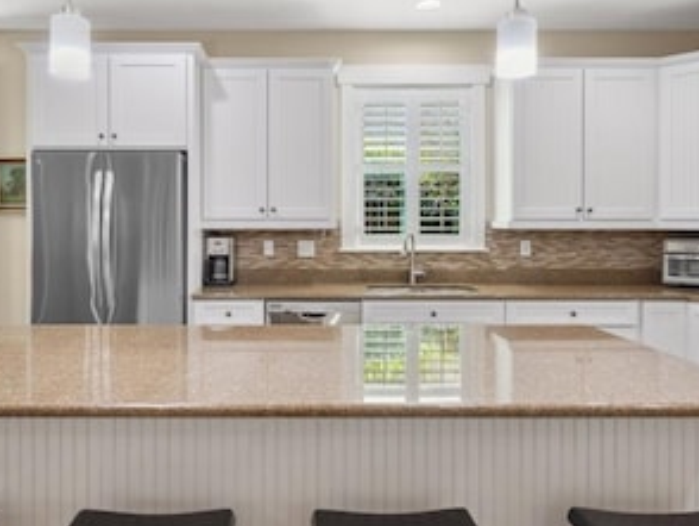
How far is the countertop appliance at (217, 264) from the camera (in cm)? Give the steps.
Endpoints: (219, 234), (219, 286)
Actual span: about 34.2 cm
Apparent span = 286 - 234 = 52 px
Focal length: about 740 px
Depth = focal length * actual span / apparent span = 740 * 34.2 / 52 = 486.7 cm
